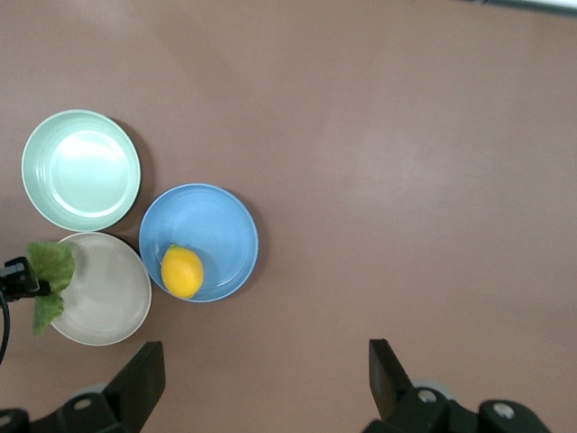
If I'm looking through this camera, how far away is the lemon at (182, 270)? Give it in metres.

approx. 0.535 m

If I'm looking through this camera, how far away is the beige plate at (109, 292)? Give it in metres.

approx. 0.607 m

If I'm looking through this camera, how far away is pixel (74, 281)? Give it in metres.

approx. 0.609 m

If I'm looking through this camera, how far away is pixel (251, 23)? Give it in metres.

approx. 0.558 m

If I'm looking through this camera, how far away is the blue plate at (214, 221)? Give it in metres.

approx. 0.583 m

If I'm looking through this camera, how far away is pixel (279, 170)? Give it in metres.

approx. 0.579 m

